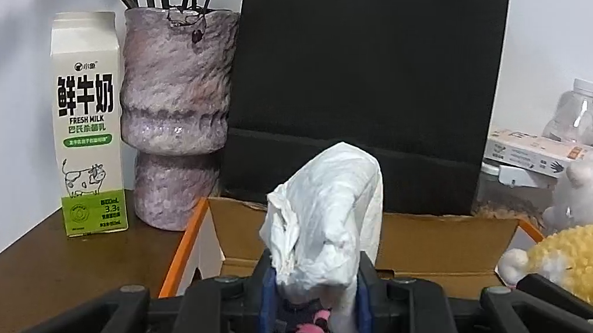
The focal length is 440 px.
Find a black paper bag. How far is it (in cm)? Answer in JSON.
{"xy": [369, 45], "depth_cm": 39.3}
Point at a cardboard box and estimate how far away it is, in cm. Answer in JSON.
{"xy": [456, 252], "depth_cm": 42.4}
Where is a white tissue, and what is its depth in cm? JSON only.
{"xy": [326, 213], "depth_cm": 12.3}
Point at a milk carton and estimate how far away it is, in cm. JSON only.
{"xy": [84, 39], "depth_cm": 37.7}
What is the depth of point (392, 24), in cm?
38.5
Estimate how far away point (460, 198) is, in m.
0.417
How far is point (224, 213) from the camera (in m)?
0.396
